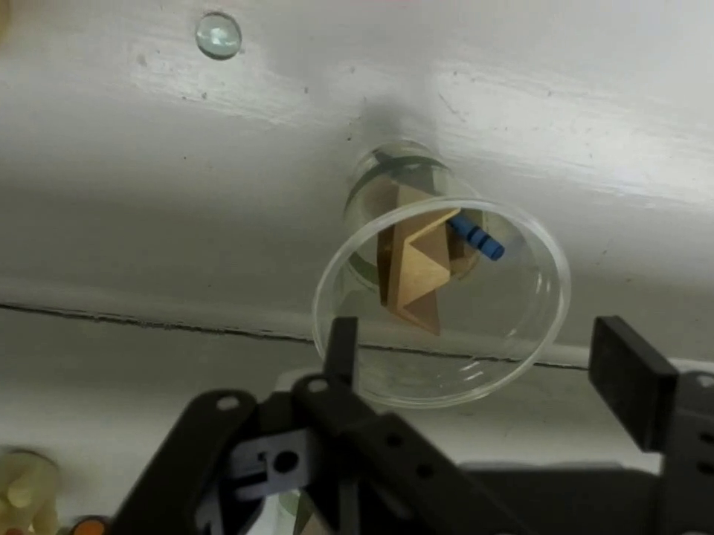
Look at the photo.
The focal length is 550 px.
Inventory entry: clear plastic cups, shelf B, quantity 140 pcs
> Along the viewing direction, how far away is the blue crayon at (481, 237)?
235 millimeters.
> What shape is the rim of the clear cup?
Round
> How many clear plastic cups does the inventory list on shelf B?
140 pcs
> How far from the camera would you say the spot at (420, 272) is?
222 millimeters.
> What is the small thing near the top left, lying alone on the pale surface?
A clear glass bead
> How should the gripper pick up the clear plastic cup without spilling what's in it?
Grip it gently by the side and keep it upright so nothing falls out.
